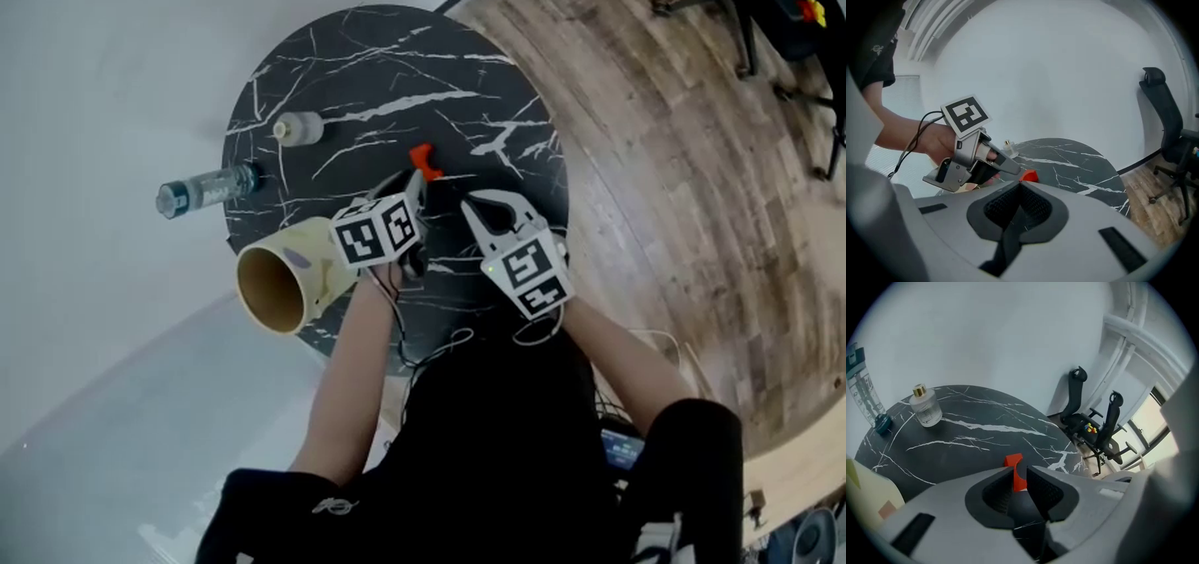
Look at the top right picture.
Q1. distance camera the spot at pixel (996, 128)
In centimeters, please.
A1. 79.0 cm.

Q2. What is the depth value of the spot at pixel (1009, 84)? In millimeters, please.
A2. 625 mm.

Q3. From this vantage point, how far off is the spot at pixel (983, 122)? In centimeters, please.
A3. 12.7 cm.

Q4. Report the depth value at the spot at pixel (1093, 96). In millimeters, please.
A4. 470 mm.

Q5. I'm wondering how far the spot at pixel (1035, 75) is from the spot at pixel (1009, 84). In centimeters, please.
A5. 22.9 cm.

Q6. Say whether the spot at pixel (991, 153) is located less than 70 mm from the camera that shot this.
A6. No.

